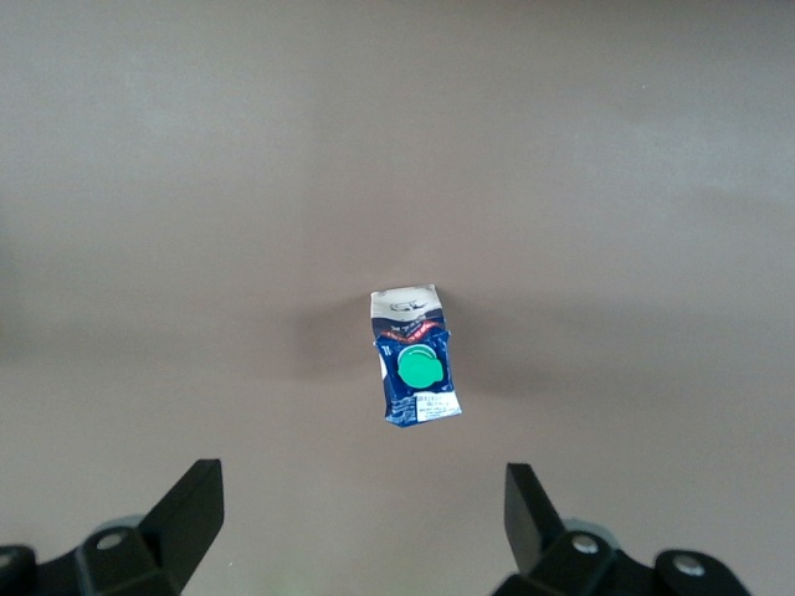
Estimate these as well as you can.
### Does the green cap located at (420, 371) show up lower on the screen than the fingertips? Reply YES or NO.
NO

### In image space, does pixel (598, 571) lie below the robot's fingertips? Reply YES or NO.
YES

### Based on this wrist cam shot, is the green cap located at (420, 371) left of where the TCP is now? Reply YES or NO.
NO

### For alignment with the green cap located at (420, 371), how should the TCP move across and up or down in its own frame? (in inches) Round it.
right 1in / down 1in

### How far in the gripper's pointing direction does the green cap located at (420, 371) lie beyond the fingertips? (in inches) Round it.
8in

